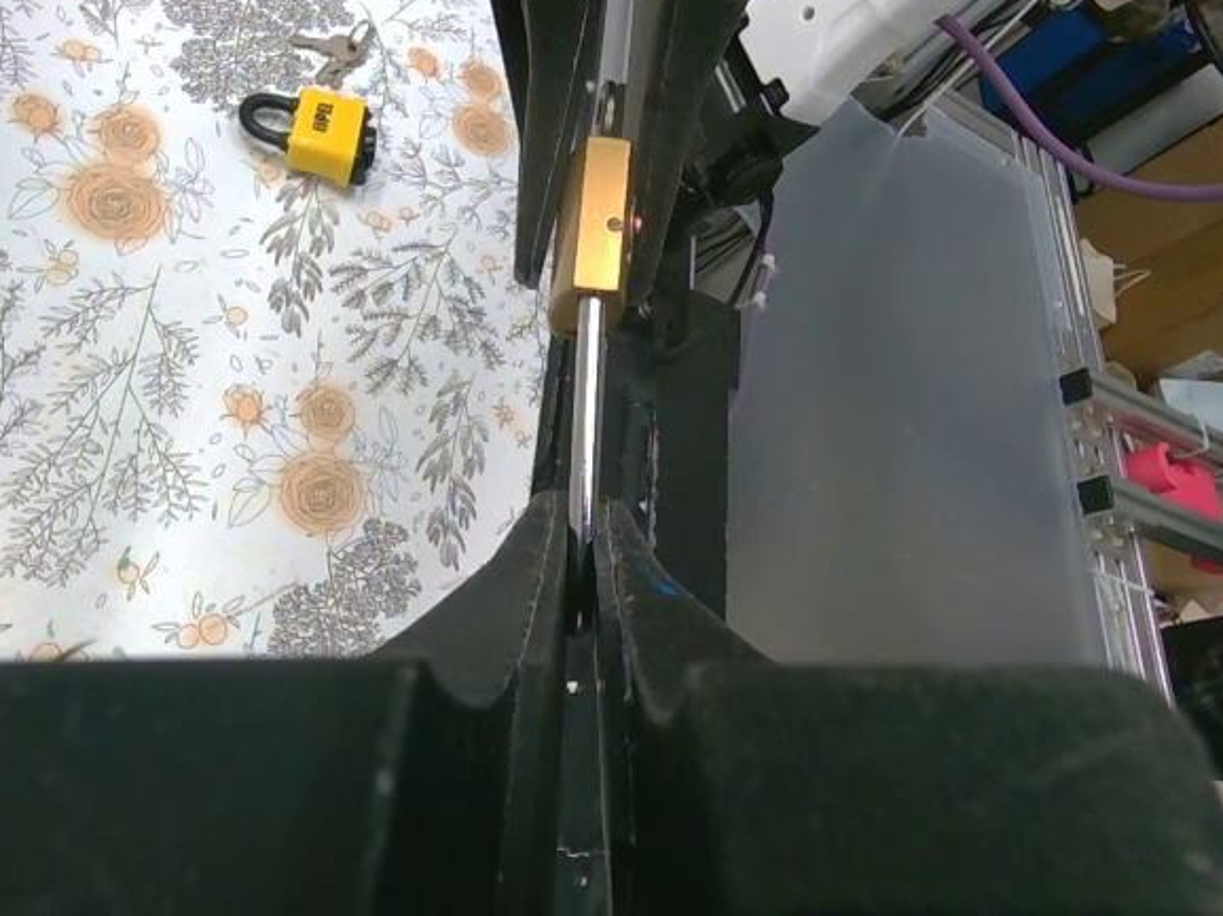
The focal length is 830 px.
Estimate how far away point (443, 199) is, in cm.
49.2
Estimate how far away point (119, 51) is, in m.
0.425
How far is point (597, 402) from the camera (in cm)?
13.4
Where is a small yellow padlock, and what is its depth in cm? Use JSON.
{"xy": [331, 142], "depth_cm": 43.4}
